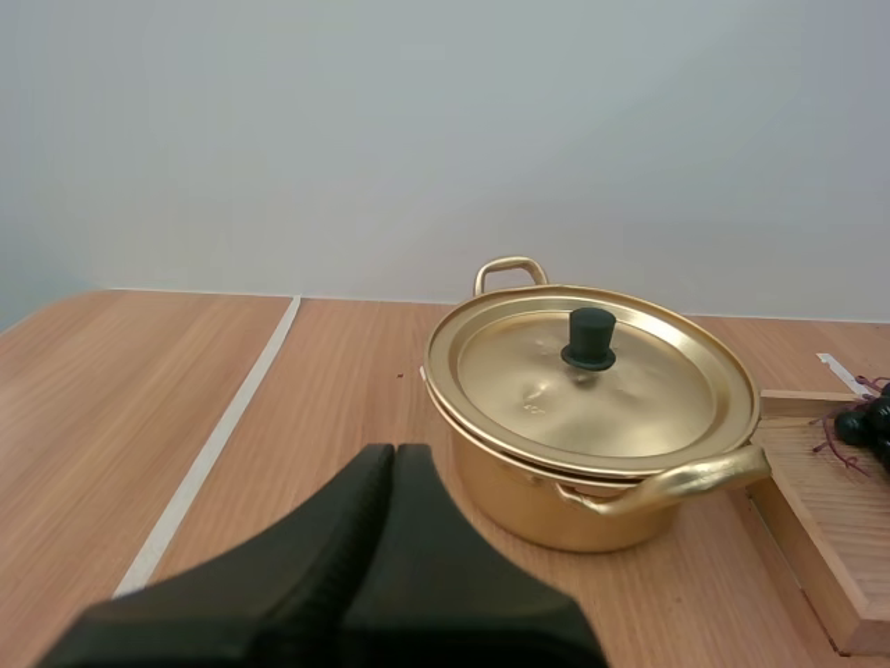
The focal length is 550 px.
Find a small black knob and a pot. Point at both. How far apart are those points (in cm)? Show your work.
Small black knob: pixel (591, 326), depth ≈ 26.7 cm
Pot: pixel (598, 411), depth ≈ 25.3 cm
Gap in the image plane ≈ 4.0 cm
Depth gap = 26.7 − 25.3 = 1.4 cm
Total distance = √(gap in the image plane² + depth gap²) = √(4.0² + 1.4²) = 4.2 cm
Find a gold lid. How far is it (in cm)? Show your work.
Pixel: (675, 402)
Edge pixels: (437, 328), (747, 439)
Span in the image = √((747 − 437)² + (439 − 328)²) = 329 px
True span ≈ 16.5 cm
Distance = focal length × true span / span in the image = 550 × 16.5 / 329 = 27.6 cm
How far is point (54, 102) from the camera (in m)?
0.42
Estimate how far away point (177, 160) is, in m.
0.44
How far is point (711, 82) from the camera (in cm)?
39.7
